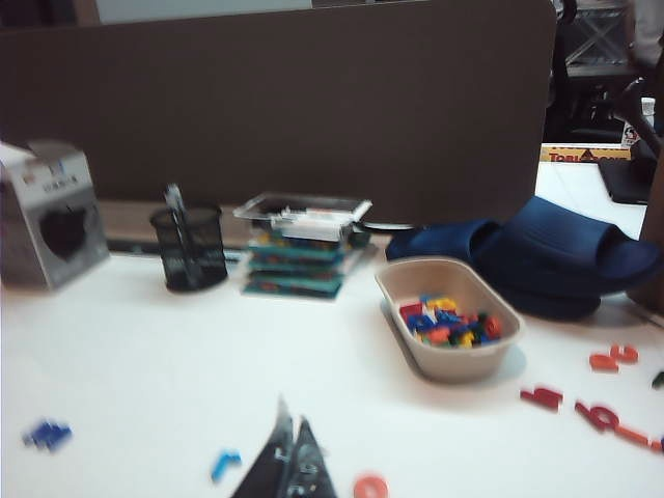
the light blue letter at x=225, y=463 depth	14 in
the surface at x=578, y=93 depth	124 in
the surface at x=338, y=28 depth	25 in
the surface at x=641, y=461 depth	14 in
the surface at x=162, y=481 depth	14 in
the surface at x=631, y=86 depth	22 in
